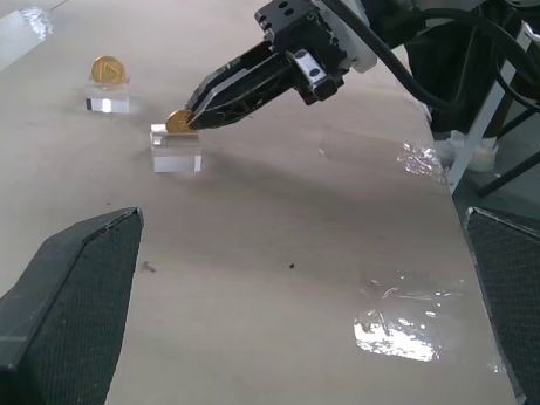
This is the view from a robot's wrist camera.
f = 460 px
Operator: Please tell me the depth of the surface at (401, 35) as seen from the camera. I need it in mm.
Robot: The surface at (401, 35) sits about 271 millimetres away.
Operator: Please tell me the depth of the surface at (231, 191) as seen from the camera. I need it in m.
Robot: The depth is 0.256 metres.
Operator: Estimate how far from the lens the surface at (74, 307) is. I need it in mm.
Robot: Maybe 68 millimetres.
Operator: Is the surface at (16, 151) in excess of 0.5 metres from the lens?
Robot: No
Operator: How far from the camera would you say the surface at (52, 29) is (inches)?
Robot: About 16.0 inches.
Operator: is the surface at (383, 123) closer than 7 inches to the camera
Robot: No
